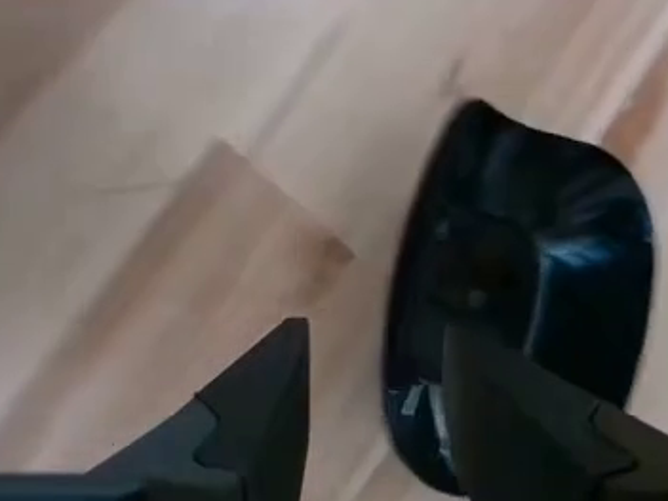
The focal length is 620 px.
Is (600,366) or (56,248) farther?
(600,366)

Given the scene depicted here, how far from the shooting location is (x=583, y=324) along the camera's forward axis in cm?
16.2

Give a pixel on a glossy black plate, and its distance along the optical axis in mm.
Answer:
(528, 286), 158 mm

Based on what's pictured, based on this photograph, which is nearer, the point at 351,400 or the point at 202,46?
the point at 202,46

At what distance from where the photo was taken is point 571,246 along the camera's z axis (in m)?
0.158

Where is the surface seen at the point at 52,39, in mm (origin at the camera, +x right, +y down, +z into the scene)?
(-53, -40, 115)

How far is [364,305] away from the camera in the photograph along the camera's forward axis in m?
0.158

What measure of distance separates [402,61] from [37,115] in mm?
83

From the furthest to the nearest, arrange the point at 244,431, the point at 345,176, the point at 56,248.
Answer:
1. the point at 345,176
2. the point at 56,248
3. the point at 244,431

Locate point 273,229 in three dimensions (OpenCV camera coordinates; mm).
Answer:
(-14, -5, 143)

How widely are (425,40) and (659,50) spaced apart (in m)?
0.088

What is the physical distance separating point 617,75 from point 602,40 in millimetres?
12

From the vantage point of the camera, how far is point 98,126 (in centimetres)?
12.2

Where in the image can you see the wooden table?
[4,183]

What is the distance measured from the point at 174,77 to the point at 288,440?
82 mm

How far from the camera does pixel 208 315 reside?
0.139 m

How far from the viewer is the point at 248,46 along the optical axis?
0.435 ft

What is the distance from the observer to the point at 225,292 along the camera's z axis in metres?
0.140

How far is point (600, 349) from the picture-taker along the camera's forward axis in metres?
0.164
